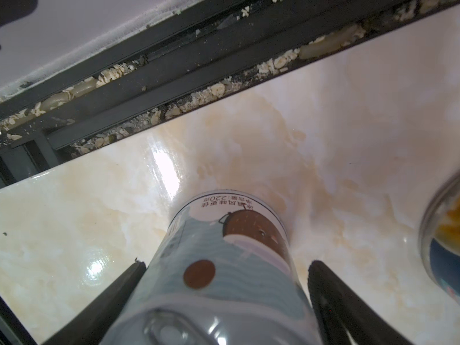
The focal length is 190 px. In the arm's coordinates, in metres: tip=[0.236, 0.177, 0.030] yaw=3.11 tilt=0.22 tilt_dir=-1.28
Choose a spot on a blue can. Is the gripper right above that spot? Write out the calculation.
Blue can: pixel (448, 255)
Going straight down, the gripper lands at: (227, 242)
Gap right in the picture ≈ 0.108 m
Gap up in the picture ≈ 0.009 m (measured parallel to the ground, though from here the point appears below the landing spot)
Picture right, in the arm's axes = (cos(yaw), sin(yaw)) = (cos(3.11), sin(3.11)) = (-1.000, 0.032)
Picture up, in the arm's axes = (-sin(yaw), cos(yaw)) = (-0.032, -1.000)
Move = gap right × picture right + gap up × picture up = 0.108 × (-1.000, 0.032) + 0.009 × (-0.032, -1.000) = (-0.108, -0.006) m
New position = tip + move = (0.236, 0.177) + (-0.108, -0.006) = (0.128, 0.171) m
Distance to move = √((-0.108)² + (-0.006)²) = 0.108 m
Lined up (within 0.02 m)? 0.108 ≥ 0.02, so no
